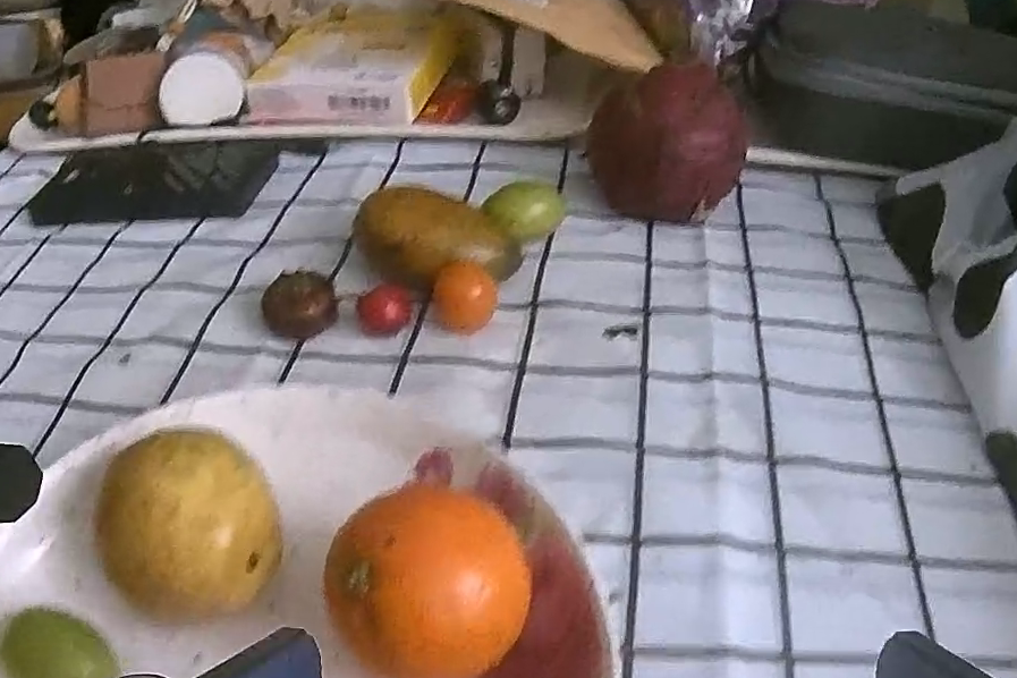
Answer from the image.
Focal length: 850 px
If a loop walks image rows from top to bottom, which of the green fruit at (51, 655) or the yellow round fruit at (187, 523) does it hit last? -> the green fruit
Suppose the photo fades out column by column, beginning on the right. Is the green fruit at (51, 655) gone before the middle of the picture? -> no
In the camera image, which way should you not move to go from the green fruit at (51, 655) toward the large dark red fruit at (667, 154), right or left? -> left
To shift the view from the yellow round fruit at (187, 523) toward the large dark red fruit at (667, 154), should the camera pan left or right? -> right
If someone denied that the large dark red fruit at (667, 154) is nearer the camera than the green fruit at (51, 655), would they be wrong or right? -> right
Would the yellow round fruit at (187, 523) need a longer hook than the brown mango at (431, 234) to pull it in to the camera? -> no
